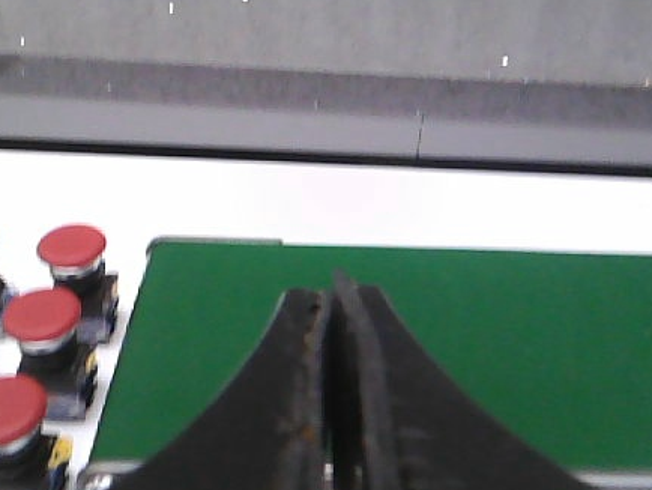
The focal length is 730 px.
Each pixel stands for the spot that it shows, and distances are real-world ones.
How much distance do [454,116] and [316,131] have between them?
11.5 cm

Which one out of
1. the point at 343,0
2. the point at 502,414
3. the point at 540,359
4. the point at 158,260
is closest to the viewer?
the point at 502,414

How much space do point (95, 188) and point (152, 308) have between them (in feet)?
0.73

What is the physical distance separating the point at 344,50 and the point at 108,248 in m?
0.25

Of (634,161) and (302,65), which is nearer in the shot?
(302,65)

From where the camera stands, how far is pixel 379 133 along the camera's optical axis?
610 millimetres

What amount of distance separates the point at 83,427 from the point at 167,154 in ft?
0.90

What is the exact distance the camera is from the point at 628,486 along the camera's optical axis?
13.24 inches

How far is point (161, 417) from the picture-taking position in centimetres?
34.7

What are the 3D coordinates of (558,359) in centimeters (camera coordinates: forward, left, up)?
(38.1, -11.7, -5.7)

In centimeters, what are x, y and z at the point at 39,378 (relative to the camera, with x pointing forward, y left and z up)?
(39.8, 15.0, -6.9)

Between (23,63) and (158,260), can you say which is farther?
(23,63)

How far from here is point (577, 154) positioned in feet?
2.04

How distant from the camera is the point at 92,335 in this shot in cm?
45.6

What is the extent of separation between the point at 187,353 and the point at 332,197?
24.5cm

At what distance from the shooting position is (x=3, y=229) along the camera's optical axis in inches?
21.36

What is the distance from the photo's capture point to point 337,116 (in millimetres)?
597

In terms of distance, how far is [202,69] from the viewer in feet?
1.86

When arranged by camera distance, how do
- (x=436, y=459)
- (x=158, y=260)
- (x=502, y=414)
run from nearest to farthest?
(x=436, y=459)
(x=502, y=414)
(x=158, y=260)

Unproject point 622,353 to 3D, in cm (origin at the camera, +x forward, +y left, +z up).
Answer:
(38.5, -15.1, -5.5)

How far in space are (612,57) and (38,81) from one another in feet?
1.54

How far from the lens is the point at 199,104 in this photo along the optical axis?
592mm

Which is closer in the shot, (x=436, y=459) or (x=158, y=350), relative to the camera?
(x=436, y=459)
